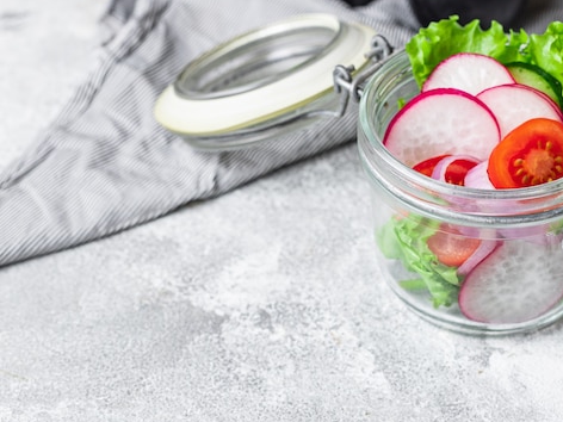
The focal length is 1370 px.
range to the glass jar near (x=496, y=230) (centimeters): 43.5
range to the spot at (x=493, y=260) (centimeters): 44.3
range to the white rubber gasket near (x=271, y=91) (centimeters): 50.2
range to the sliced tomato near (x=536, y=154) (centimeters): 42.9
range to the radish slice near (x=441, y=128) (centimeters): 45.1
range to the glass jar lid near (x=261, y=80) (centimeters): 50.8
